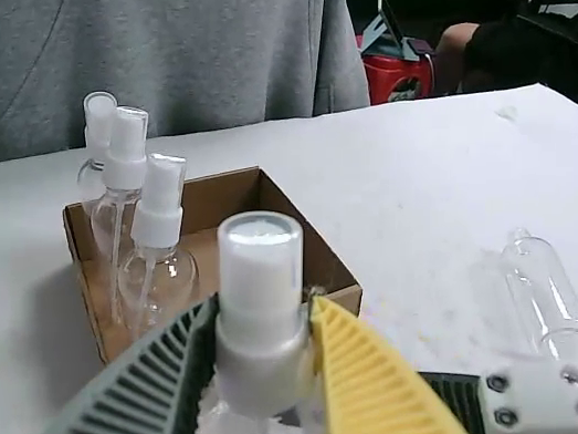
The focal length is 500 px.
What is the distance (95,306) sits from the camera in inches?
14.01

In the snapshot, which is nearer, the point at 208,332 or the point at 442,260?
the point at 208,332

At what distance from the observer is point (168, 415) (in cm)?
8.7

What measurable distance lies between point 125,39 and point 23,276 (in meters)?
0.257

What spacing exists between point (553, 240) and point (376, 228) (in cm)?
15.6

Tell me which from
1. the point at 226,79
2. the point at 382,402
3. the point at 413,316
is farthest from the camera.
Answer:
the point at 226,79

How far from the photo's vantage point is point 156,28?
50.5cm

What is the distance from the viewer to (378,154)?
0.559m

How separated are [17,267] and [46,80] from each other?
21.1 centimetres

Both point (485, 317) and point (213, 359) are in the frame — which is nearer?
point (213, 359)

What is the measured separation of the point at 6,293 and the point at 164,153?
0.224m

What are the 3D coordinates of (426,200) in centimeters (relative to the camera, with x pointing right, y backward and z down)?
(13.5, -49.6, -1.6)

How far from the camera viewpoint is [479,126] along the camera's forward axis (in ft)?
1.993

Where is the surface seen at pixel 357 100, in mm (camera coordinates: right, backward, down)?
(94, -682, -160)

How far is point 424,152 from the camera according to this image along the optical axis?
0.564 metres

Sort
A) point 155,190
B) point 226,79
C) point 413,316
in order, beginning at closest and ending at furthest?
1. point 155,190
2. point 413,316
3. point 226,79

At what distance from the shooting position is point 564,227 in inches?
18.49

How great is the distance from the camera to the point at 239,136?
57.6 centimetres

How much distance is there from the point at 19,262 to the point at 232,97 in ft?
1.014

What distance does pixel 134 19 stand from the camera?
48.9 cm

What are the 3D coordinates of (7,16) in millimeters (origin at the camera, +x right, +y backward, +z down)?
(-258, -446, -184)

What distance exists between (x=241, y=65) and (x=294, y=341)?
0.508 metres
